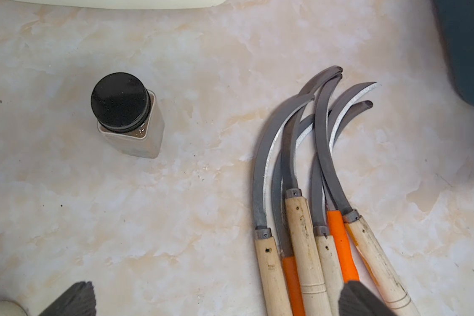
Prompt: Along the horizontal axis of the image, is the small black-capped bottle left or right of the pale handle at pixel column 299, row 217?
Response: left

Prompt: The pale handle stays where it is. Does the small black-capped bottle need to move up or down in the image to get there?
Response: down

